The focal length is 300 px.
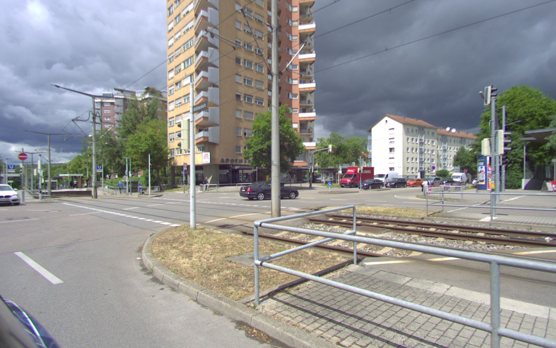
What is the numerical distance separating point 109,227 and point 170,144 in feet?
154

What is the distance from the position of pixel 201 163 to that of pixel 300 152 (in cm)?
1589

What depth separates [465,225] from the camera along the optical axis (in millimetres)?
9293

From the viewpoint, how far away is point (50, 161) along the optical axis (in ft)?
155

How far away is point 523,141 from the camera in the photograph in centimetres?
3741

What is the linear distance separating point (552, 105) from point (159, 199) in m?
48.9

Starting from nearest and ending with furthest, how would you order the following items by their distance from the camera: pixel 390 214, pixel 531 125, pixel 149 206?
pixel 390 214, pixel 149 206, pixel 531 125

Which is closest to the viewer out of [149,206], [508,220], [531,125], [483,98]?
[508,220]

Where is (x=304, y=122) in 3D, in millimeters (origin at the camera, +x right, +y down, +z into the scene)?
(5262, -9896, 59911)

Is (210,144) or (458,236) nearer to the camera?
(458,236)

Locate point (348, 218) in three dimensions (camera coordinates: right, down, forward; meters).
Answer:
(2.81, 1.70, 12.08)

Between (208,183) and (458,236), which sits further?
(208,183)

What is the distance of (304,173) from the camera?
207 feet

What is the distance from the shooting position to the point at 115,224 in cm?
1040

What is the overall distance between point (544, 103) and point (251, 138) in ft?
127

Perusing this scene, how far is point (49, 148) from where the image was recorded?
47.3 metres

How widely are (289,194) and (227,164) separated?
2457cm

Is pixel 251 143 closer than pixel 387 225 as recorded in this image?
No

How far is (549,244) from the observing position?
22.6ft

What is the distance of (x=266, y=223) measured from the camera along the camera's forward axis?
1012 cm

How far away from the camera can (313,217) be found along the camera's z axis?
11949 mm

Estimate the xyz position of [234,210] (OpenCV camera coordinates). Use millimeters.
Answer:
(-2188, 1780, 14986)

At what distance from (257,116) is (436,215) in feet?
107
